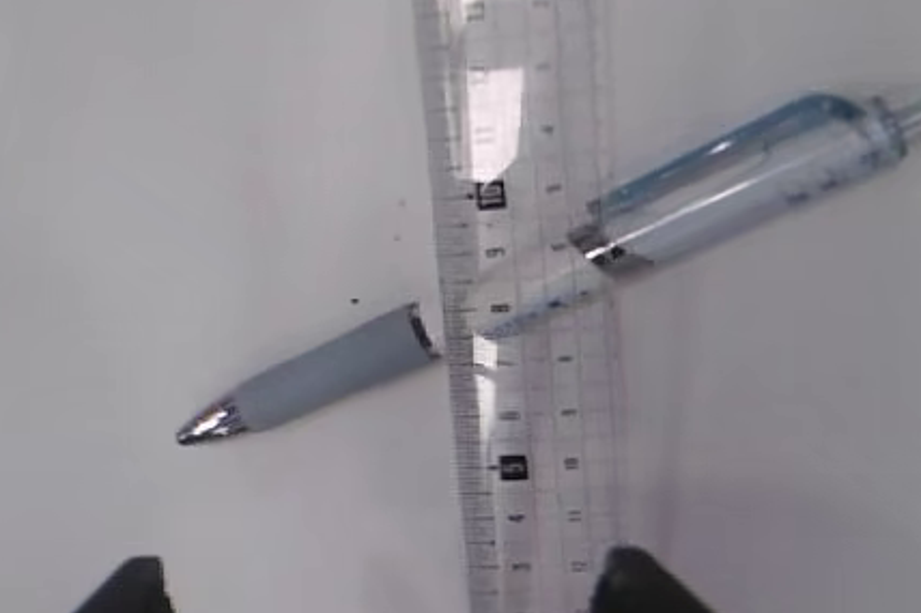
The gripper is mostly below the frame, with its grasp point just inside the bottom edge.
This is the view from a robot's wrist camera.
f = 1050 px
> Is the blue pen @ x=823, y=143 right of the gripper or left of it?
right
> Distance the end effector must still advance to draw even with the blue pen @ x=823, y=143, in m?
~0.069m
